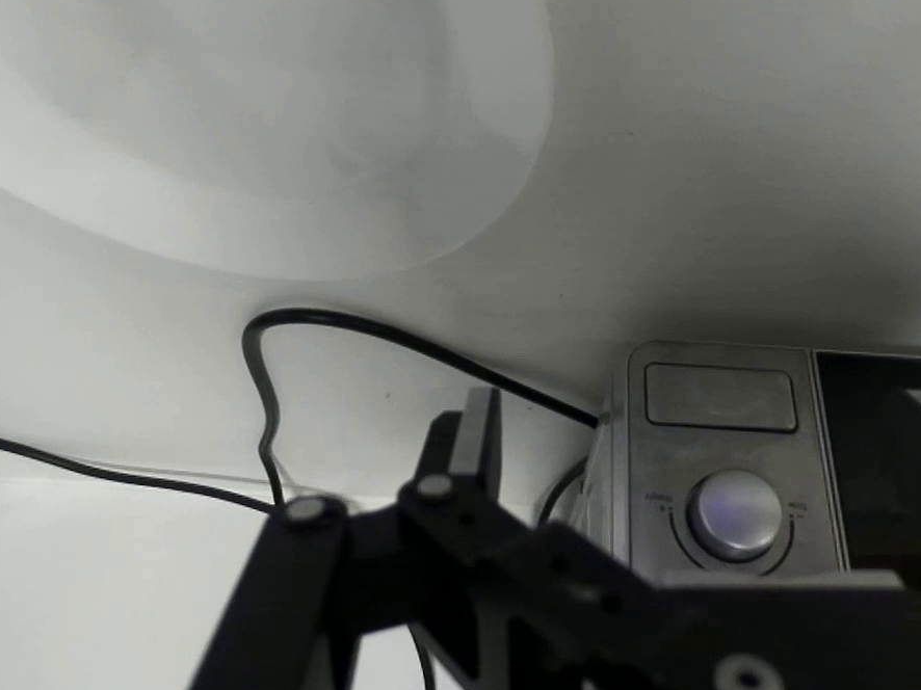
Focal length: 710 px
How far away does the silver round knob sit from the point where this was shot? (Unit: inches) 9.9 in.
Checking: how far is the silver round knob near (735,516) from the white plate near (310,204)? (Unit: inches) 7.3 in.
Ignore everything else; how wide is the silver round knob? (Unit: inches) 1.3 in.
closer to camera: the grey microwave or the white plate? The white plate.
